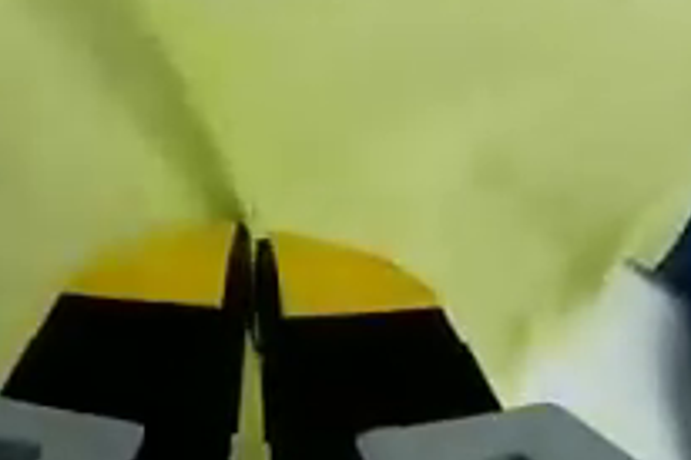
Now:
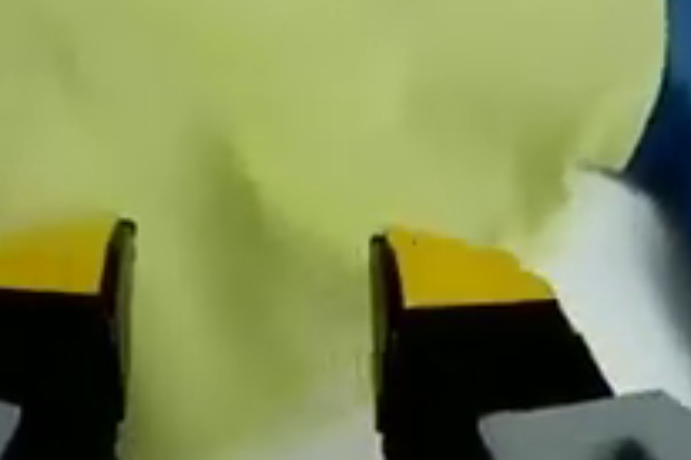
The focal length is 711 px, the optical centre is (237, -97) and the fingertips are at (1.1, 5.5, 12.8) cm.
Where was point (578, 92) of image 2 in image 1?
[632, 190]
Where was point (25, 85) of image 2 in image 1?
[75, 87]
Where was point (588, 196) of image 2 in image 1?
[621, 292]
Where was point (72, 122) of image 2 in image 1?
[121, 135]
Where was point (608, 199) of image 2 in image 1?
[639, 298]
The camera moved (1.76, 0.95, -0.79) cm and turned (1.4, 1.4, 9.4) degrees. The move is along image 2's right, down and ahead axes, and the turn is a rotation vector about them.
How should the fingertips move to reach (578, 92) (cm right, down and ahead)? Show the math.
Same point in image 1: (632, 190)
Lens distortion: too large to triangulate
Depth ≈ 14.4 cm
Right of the camera ≈ 7.7 cm
Down from the camera ≈ 4.3 cm
From the fingertips = (right, down, depth) − fingertips = (7.7, 4.3, 14.4) − (1.1, 5.5, 12.8) = (6.6, -1.2, 1.6) cm
Is that point where the fingertips would close? no
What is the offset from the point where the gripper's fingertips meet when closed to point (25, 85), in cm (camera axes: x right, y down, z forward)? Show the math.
Same point in image 1: (75, 87)
Lens distortion: too large to triangulate
Depth ≈ 15.9 cm
Right of the camera ≈ -5.0 cm
Down from the camera ≈ 4.3 cm
From the fingertips = (right, down, depth) − fingertips = (-5.0, 4.3, 15.9) − (1.1, 5.5, 12.8) = (-6.1, -1.2, 3.1) cm
Is that point where the fingertips would close? no
